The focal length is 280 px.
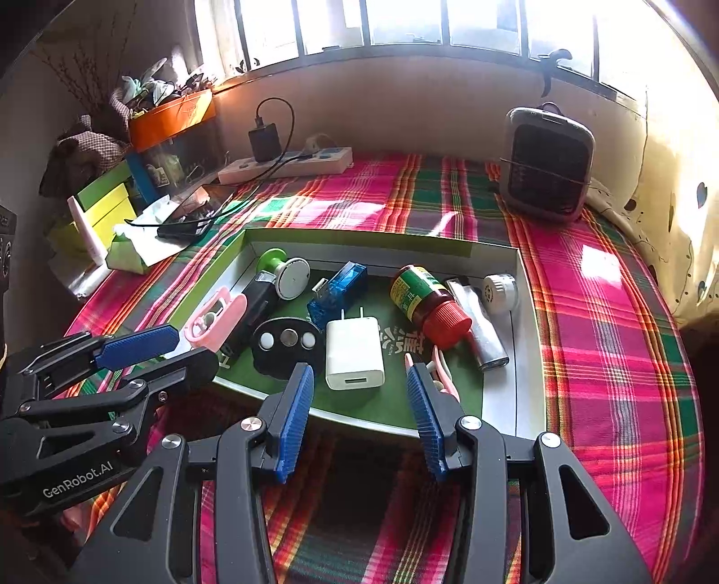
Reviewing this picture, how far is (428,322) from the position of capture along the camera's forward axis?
0.164 meters

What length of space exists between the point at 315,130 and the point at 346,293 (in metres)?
0.457

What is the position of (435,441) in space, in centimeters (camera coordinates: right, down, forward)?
(2.3, 4.2, 7.4)

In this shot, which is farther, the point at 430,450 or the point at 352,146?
the point at 352,146

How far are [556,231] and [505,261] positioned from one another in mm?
151

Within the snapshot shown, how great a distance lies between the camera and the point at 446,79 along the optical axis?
0.342 meters

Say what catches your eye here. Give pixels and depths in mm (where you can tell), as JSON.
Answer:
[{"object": "small white round knob", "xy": [499, 290], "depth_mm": 172}, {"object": "silver metal tube", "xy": [481, 326], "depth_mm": 172}, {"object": "grey small heater", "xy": [546, 164], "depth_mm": 234}, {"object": "blue clear plastic USB gadget", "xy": [339, 288]}, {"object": "white square wall charger", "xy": [355, 353], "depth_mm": 156}]

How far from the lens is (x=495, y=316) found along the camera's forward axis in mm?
188

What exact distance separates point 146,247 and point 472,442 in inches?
14.61

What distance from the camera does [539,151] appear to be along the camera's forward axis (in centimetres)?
23.0

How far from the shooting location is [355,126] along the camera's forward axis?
0.459m

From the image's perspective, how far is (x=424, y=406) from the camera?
0.291 feet

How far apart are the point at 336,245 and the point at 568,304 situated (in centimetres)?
21.1

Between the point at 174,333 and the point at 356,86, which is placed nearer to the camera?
the point at 174,333

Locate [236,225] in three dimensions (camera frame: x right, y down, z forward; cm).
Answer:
(-15.8, -9.9, 32.7)

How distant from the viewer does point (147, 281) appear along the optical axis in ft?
0.905

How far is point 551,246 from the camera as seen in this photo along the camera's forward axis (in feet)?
0.800

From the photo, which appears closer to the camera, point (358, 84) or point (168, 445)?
point (168, 445)
